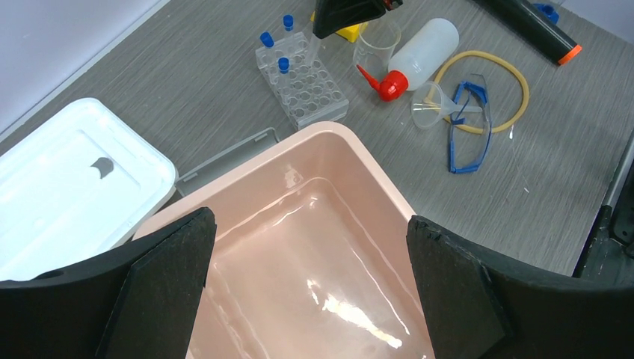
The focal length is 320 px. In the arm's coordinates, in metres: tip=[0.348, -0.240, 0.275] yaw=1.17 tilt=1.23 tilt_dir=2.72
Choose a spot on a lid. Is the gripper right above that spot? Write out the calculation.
Lid: at (87, 177)
Going straight down, the gripper lands at: (304, 269)
Error right in the image ≈ -0.265 m
Error up in the image ≈ 0.106 m
Image right, in the arm's axes = (cos(yaw), sin(yaw)) = (cos(1.17), sin(1.17)) = (0.390, 0.921)
Image up, in the arm's axes = (-sin(yaw), cos(yaw)) = (-0.921, 0.390)
Move = error right · image right + error up · image up = -0.265 · (0.390, 0.921) + 0.106 · (-0.921, 0.390) = (-0.201, -0.203) m
Target = tip + move = (0.348, -0.240) + (-0.201, -0.203) = (0.147, -0.443) m
Length of the move = √((-0.201)² + (-0.203)²) = 0.286 m
Lined up (within 0.02 m)? 0.286 ≥ 0.02, so no
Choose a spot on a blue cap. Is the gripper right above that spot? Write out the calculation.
Blue cap: at (265, 37)
Going straight down, the gripper lands at: (304, 269)
Error right in the image ≈ -0.051 m
Error up in the image ≈ 0.262 m
Image right, in the arm's axes = (cos(yaw), sin(yaw)) = (cos(1.17), sin(1.17)) = (0.390, 0.921)
Image up, in the arm's axes = (-sin(yaw), cos(yaw)) = (-0.921, 0.390)
Move = error right · image right + error up · image up = -0.051 · (0.390, 0.921) + 0.262 · (-0.921, 0.390) = (-0.261, 0.055) m
Target = tip + move = (0.348, -0.240) + (-0.261, 0.055) = (0.087, -0.185) m
Length of the move = √((-0.261)² + 0.055²) = 0.267 m
Lined up (within 0.02 m)? 0.267 ≥ 0.02, so no
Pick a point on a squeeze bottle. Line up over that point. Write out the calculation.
Squeeze bottle: at (423, 54)
Going straight down, the gripper lands at: (304, 269)
Error right in the image ≈ 0.161 m
Error up in the image ≈ 0.283 m
Image right, in the arm's axes = (cos(yaw), sin(yaw)) = (cos(1.17), sin(1.17)) = (0.390, 0.921)
Image up, in the arm's axes = (-sin(yaw), cos(yaw)) = (-0.921, 0.390)
Move = error right · image right + error up · image up = 0.161 · (0.390, 0.921) + 0.283 · (-0.921, 0.390) = (-0.198, 0.259) m
Target = tip + move = (0.348, -0.240) + (-0.198, 0.259) = (0.150, 0.019) m
Length of the move = √((-0.198)² + 0.259²) = 0.326 m
Lined up to begin with (within 0.02 m)? 0.326 ≥ 0.02, so no
